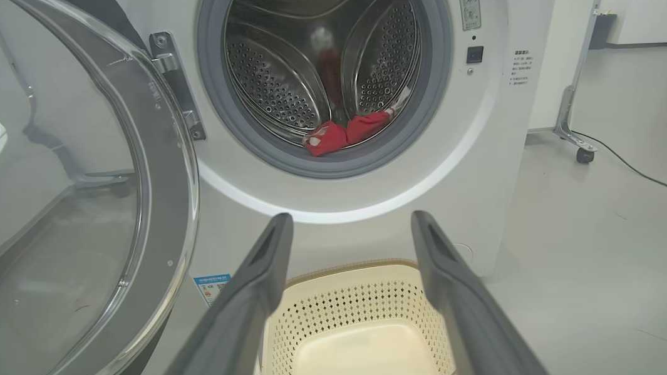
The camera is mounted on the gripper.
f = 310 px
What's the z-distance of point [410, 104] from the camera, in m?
0.453 m

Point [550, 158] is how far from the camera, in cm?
110.3 cm

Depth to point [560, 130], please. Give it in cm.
104.7 cm

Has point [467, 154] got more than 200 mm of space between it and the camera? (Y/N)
Y

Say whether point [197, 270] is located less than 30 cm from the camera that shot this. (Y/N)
N

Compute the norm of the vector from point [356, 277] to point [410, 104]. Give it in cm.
28.9 cm

